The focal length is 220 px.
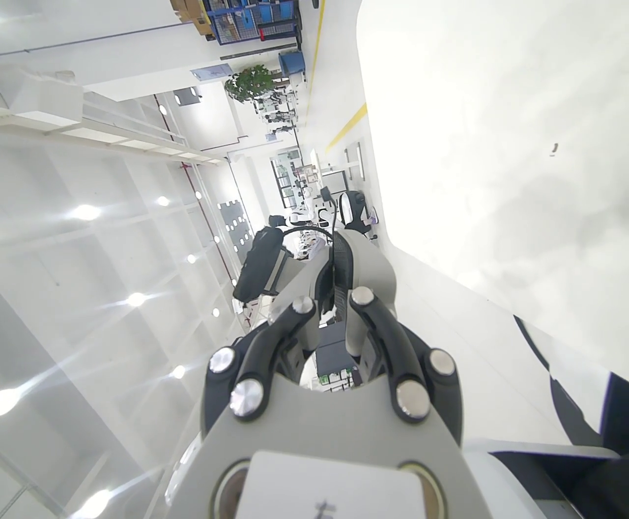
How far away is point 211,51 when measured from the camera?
3.69 meters

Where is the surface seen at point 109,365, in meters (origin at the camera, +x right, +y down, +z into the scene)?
(-3.815, 2.092, 3.738)

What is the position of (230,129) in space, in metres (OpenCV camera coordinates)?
(-3.219, -3.539, 6.849)

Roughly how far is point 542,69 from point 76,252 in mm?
5818

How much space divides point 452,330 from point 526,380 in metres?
0.59

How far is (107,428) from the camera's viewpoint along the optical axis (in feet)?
11.47

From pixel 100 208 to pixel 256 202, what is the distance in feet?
12.33

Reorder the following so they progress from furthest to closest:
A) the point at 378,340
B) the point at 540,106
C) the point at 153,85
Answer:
1. the point at 153,85
2. the point at 540,106
3. the point at 378,340

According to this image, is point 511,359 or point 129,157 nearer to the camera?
point 511,359

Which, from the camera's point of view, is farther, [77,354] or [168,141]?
[168,141]

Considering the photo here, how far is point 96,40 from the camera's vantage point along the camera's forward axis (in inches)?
133.90

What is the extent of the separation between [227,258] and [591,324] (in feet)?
27.73

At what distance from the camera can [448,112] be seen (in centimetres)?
31.8

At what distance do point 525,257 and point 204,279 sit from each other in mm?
7492

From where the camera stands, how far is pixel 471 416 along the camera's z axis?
1777 millimetres

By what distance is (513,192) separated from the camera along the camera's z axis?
25.4 centimetres

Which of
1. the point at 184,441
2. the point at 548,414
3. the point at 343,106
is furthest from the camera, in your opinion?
the point at 184,441

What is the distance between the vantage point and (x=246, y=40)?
3752mm

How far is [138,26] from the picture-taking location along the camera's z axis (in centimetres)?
338.5

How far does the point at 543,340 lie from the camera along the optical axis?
98.9 centimetres

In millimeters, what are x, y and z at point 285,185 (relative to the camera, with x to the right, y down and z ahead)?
(-1580, -1899, 7202)

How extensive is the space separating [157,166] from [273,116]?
346.8cm

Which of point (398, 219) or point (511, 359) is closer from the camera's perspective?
point (398, 219)
